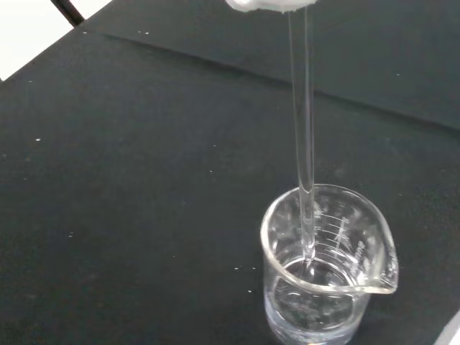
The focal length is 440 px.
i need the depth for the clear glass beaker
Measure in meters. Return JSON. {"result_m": 0.228}
